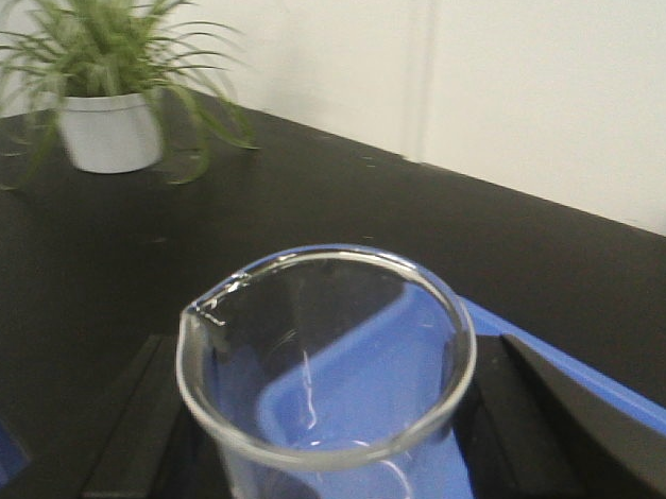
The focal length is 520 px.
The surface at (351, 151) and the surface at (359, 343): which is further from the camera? the surface at (351, 151)
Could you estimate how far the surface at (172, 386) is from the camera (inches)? 3.7 in
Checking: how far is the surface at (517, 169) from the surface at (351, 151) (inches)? 11.8 in
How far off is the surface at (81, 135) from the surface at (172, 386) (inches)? 33.1 in
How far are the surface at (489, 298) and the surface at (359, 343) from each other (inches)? 19.1 in
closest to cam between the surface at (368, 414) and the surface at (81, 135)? the surface at (368, 414)
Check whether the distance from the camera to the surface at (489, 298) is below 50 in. yes
